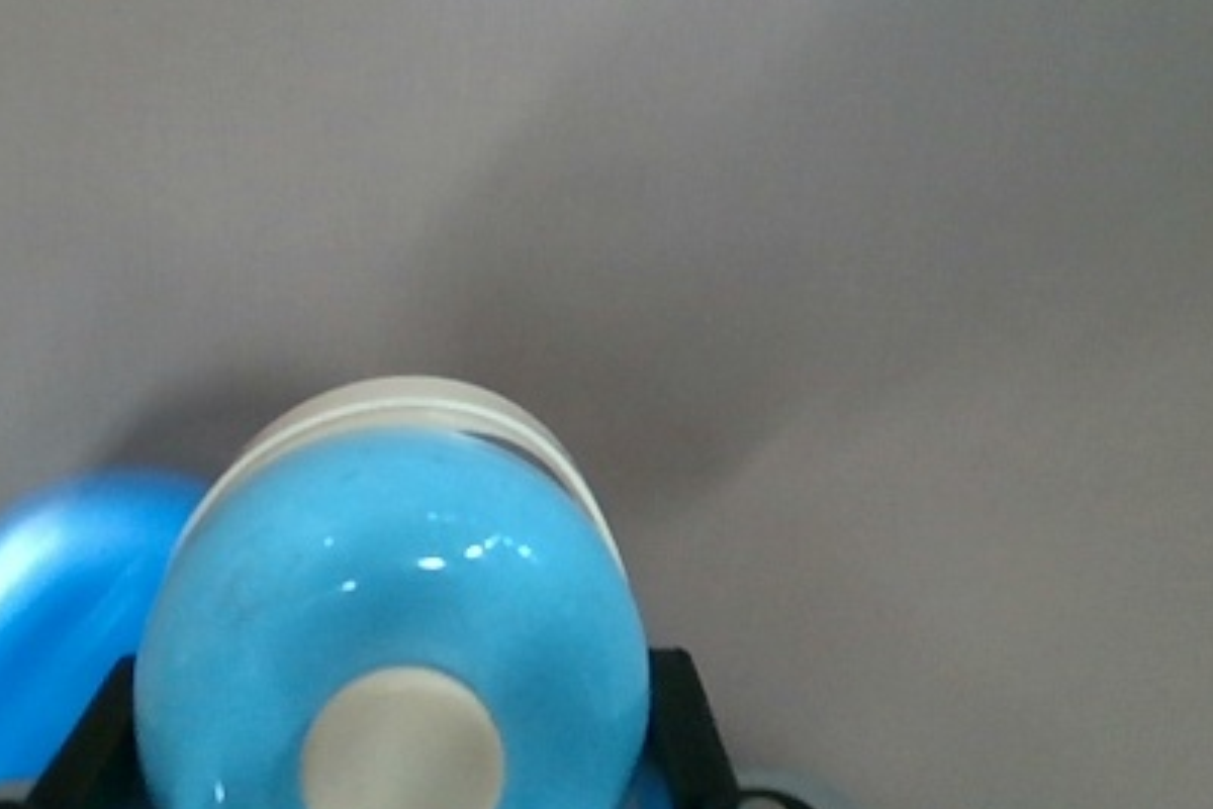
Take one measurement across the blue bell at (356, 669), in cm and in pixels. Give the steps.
Actual size ≈ 5.4 cm
Edge pixels: (137, 669), (644, 669)
Size in the image = 644 - 137 = 507 px
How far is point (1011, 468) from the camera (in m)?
0.224
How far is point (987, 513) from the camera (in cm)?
22.6
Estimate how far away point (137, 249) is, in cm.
22.0
